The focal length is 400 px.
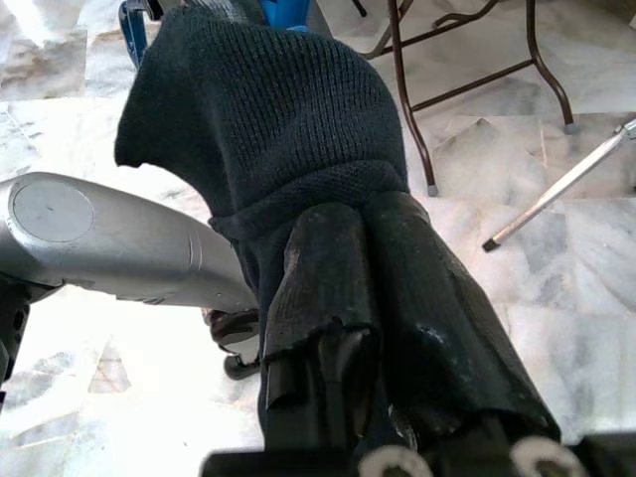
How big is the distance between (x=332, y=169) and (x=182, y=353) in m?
0.908

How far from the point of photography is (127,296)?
354mm

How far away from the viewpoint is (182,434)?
31.92 inches

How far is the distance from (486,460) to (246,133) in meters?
0.080

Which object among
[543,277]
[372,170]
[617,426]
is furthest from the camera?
[543,277]

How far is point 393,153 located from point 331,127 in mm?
16

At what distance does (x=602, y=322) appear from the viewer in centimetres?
85.3

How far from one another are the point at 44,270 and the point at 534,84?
134.0 centimetres

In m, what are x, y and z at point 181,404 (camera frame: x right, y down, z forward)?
(-0.291, 0.359, 0.840)

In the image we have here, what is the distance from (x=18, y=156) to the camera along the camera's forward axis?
1.246 meters

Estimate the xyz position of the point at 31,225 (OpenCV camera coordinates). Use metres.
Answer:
(-0.198, -0.006, 0.273)

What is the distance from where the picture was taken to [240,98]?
0.092 meters

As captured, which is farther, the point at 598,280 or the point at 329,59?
the point at 598,280

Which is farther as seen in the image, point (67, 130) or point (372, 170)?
point (67, 130)

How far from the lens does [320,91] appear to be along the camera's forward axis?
0.091 metres

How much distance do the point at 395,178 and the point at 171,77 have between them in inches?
2.59

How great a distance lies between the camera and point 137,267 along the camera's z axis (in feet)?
1.065

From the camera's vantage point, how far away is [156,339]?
0.919 metres

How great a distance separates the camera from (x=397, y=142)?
3.85 inches

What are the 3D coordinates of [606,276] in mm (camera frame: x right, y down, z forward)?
(645, 95, 899)

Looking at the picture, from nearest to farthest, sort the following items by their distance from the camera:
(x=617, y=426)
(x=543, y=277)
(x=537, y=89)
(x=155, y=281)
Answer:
(x=155, y=281) → (x=617, y=426) → (x=543, y=277) → (x=537, y=89)

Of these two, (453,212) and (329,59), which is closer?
(329,59)

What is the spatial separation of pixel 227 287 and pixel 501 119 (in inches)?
40.67
